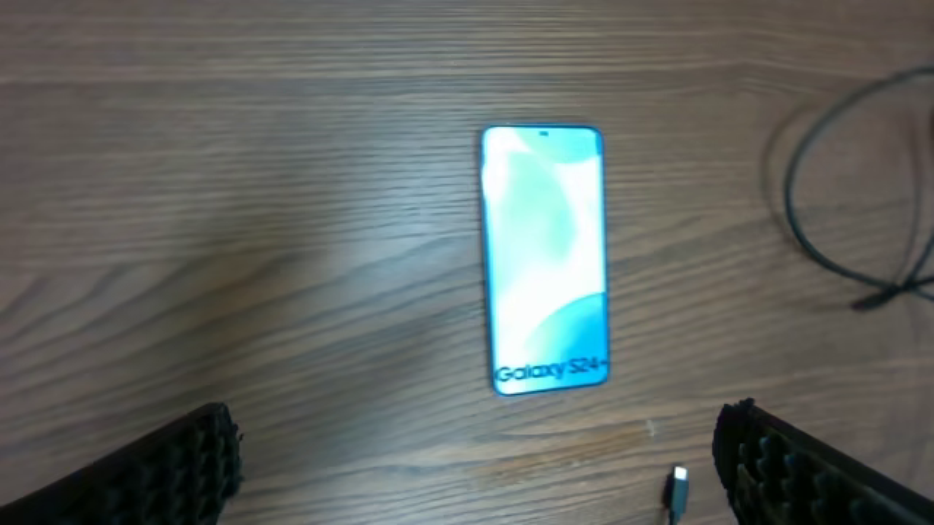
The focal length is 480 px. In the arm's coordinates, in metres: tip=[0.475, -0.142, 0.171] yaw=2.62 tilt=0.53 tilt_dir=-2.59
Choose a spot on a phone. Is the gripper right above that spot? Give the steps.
Phone: pixel (540, 159)
Going straight down, the gripper lands at: (381, 323)
Gap right in the image ≈ 0.089 m
Gap up in the image ≈ 0.095 m
Image right, in the arm's axes = (cos(yaw), sin(yaw)) = (cos(2.62), sin(2.62)) = (-0.867, 0.498)
Image up, in the arm's axes = (-sin(yaw), cos(yaw)) = (-0.498, -0.867)
Move = gap right × image right + gap up × image up = 0.089 × (-0.867, 0.498) + 0.095 × (-0.498, -0.867) = (-0.124, -0.038) m
Target = tip + move = (0.475, -0.142) + (-0.124, -0.038) = (0.351, -0.180) m
Length of the move = √((-0.124)² + (-0.038)²) = 0.130 m
Lined up (within 0.02 m)? 0.130 ≥ 0.02, so no
